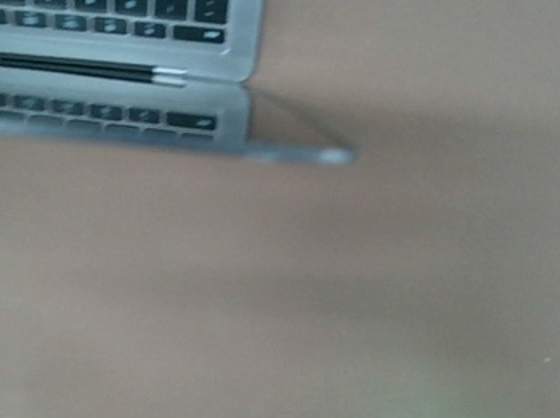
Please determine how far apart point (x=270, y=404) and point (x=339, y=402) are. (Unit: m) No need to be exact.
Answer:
0.05 m
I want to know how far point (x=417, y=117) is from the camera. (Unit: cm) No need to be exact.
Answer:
35 cm
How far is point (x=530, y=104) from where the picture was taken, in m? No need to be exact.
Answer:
0.35 m
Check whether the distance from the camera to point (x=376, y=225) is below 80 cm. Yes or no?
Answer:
yes
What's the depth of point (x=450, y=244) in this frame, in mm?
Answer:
387 mm
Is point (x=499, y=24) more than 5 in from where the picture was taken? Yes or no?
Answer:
yes
